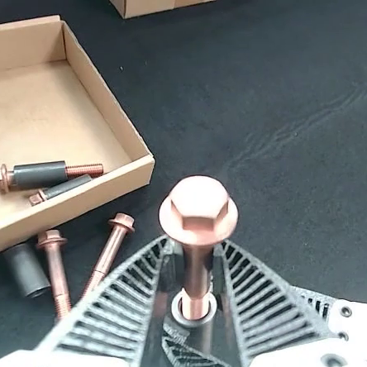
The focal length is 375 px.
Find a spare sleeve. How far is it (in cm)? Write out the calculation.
Pixel: (24, 269)
Edges: (15, 246), (39, 295)
Size in pixels = sqrt((39 - 15)^2 + (295 - 246)^2) = 55 px
Physical size ≈ 3.7 cm
Distance = focal length * physical size / size in pixels = 375 * 3.7 / 55 = 25.2 cm
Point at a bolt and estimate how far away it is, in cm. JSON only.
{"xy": [197, 217], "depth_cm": 10.5}
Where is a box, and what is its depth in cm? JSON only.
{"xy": [47, 108], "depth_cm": 31.4}
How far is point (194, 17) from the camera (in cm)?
44.0
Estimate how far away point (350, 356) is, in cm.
7.5
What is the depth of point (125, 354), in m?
0.082
